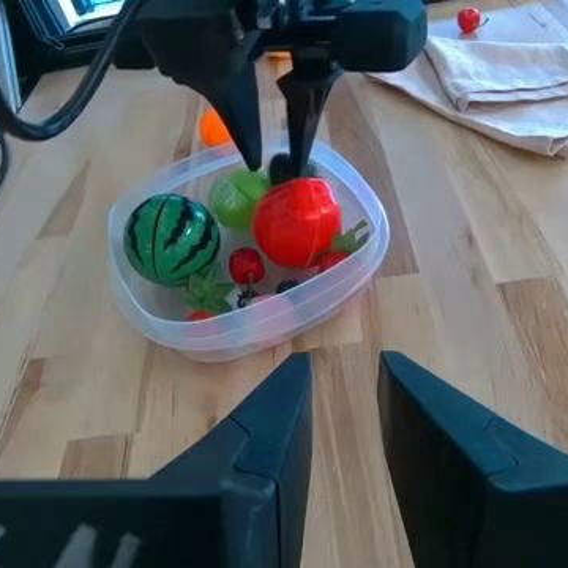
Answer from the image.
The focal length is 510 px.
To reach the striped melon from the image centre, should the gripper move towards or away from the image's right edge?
away from
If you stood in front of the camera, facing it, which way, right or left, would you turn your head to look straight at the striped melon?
right
